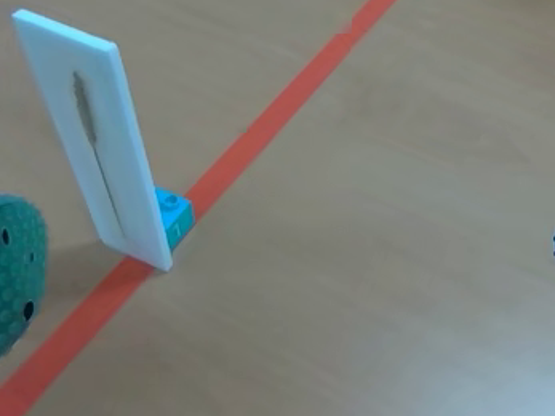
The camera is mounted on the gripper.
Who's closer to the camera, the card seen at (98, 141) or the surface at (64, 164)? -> The card seen at (98, 141), by the look of it.
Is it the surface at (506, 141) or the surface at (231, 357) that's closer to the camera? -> The surface at (231, 357) is closer to the camera.
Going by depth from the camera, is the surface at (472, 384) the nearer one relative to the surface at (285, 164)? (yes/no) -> Yes
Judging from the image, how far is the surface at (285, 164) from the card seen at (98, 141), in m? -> They're about 0.146 m apart.
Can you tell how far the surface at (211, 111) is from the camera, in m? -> 0.455 m.
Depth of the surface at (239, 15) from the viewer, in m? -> About 0.529 m.
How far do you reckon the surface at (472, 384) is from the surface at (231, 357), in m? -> Looks like 0.126 m.
